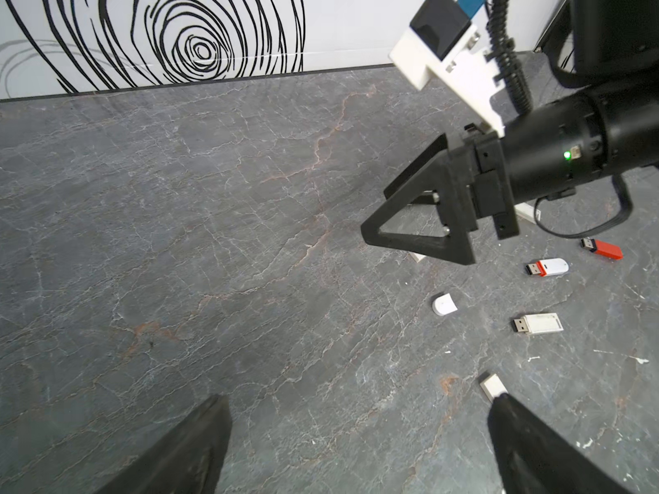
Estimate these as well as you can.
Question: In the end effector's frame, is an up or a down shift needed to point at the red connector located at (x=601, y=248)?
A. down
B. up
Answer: A.

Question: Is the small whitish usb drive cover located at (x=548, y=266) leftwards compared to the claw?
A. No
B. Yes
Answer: A.

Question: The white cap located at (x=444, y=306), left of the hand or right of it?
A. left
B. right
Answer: B.

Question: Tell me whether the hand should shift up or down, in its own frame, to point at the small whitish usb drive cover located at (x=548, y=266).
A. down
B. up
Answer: A.

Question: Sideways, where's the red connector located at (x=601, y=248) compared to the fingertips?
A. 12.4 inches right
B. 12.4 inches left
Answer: A.

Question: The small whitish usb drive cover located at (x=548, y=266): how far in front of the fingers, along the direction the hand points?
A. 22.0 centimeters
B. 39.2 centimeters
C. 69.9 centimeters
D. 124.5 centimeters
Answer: A.

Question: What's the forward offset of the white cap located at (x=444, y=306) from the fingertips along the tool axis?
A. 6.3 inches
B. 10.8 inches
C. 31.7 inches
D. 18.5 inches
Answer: A.

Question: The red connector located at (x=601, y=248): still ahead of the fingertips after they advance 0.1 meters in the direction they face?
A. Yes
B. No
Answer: A.

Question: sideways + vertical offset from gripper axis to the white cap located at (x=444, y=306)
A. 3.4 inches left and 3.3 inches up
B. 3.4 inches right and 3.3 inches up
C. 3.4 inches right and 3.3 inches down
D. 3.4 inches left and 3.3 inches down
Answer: C.

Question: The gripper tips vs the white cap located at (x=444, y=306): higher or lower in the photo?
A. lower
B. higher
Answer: A.

